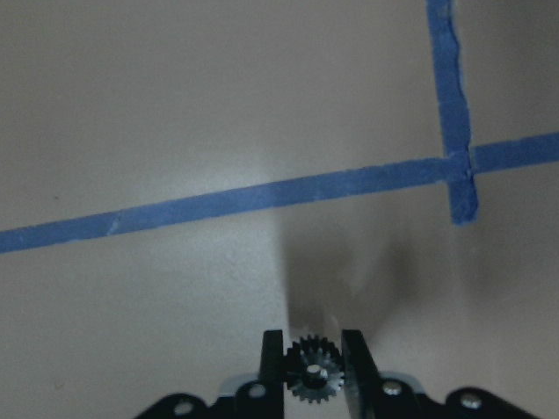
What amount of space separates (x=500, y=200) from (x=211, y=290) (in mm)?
119

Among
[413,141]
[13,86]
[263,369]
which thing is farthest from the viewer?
[13,86]

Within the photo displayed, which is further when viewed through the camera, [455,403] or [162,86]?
[162,86]

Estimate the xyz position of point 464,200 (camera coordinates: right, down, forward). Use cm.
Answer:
(6.8, -0.3, 15.0)

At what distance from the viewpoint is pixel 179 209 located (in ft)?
0.56

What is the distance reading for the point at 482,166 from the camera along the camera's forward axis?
0.15 meters

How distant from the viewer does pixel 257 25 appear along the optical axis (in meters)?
0.15

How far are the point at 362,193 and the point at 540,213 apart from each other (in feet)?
0.21

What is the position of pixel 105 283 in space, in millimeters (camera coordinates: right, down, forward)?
(-77, 33, 183)

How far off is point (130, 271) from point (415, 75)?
14.0 cm

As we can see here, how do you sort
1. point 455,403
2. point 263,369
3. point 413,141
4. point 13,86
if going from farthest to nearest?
point 13,86 > point 413,141 > point 263,369 > point 455,403

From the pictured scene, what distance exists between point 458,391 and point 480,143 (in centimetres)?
8.4

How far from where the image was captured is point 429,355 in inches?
6.42

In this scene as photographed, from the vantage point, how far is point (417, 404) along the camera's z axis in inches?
4.19

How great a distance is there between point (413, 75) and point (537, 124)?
0.05 m

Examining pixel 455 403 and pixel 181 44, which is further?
pixel 181 44

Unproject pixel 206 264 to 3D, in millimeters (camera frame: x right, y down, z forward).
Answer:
(-31, 23, 173)

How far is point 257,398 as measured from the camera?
11.0 centimetres

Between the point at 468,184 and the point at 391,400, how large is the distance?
8.2cm

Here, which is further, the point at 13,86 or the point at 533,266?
the point at 13,86

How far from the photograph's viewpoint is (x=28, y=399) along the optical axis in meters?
0.20

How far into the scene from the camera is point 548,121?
0.459 feet

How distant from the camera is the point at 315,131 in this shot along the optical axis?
15.4 cm
